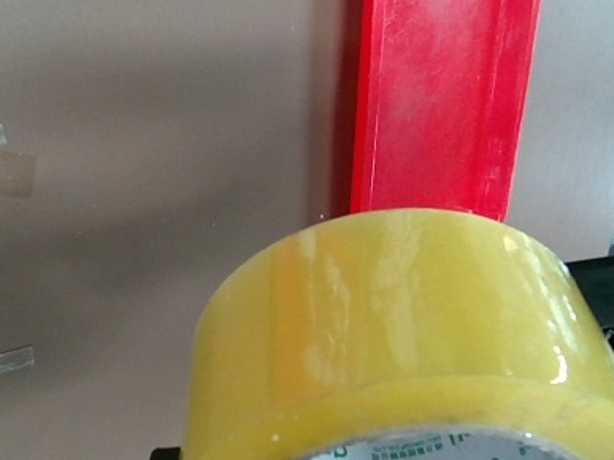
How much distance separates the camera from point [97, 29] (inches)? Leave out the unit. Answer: 13.1
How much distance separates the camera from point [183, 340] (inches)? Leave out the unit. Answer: 17.3
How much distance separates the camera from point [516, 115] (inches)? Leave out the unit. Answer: 25.8
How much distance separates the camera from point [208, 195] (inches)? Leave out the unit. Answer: 16.6
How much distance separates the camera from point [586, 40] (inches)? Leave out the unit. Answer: 32.1
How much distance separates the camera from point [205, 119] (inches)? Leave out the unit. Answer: 15.9
